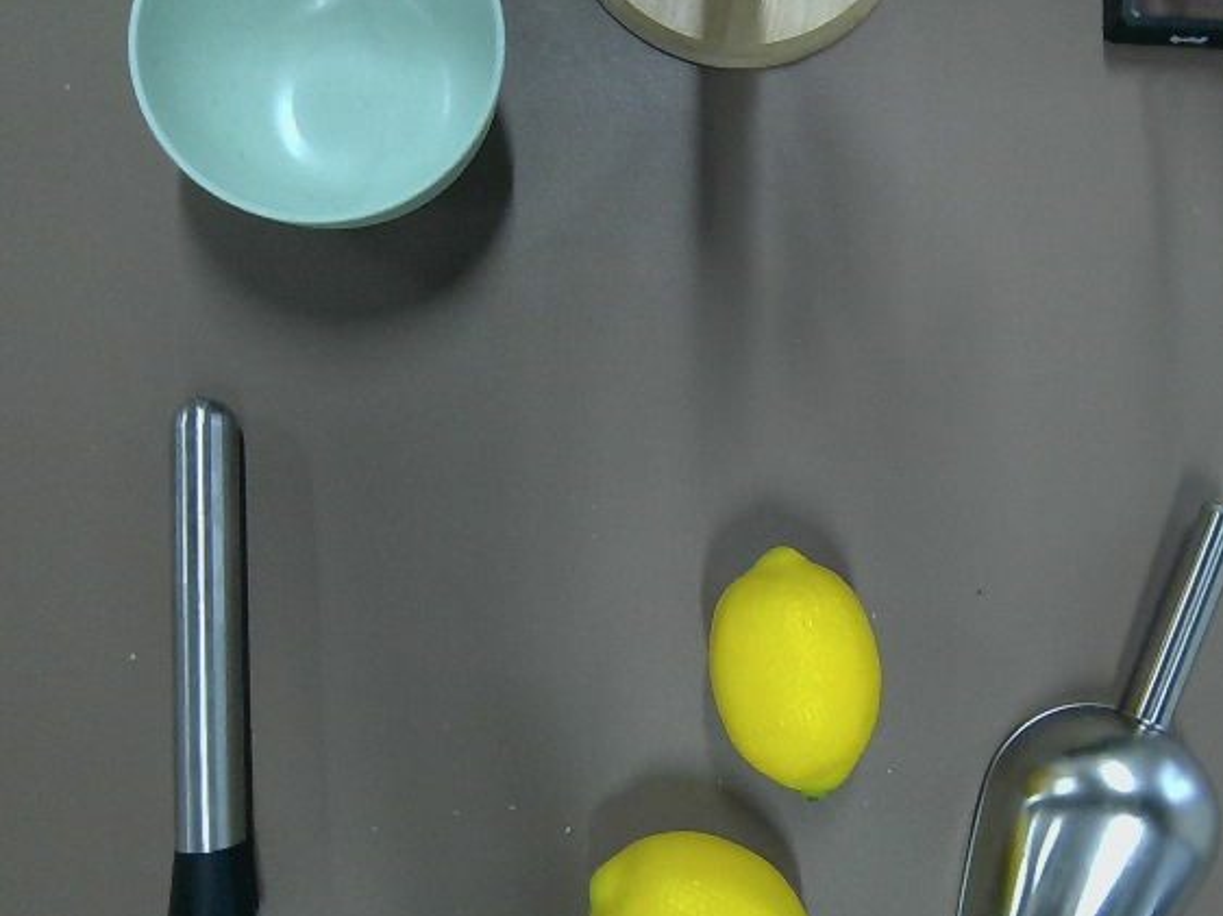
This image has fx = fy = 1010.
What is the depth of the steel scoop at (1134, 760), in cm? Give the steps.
True span ≈ 7.6 cm
Edge pixels: (1008, 738), (1203, 772)
Apparent span = √((1203 − 1008)² + (772 − 738)²) = 198 px
Depth = focal length × true span ÷ apparent span = 1010 × 7.6 ÷ 198 = 38.8 cm
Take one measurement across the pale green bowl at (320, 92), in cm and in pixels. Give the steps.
True span ≈ 12.8 cm
Edge pixels: (136, 91), (497, 91)
Apparent span = 497 − 136 = 361 px
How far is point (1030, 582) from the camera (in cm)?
42.4
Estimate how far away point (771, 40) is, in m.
0.422
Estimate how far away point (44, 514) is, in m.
0.403
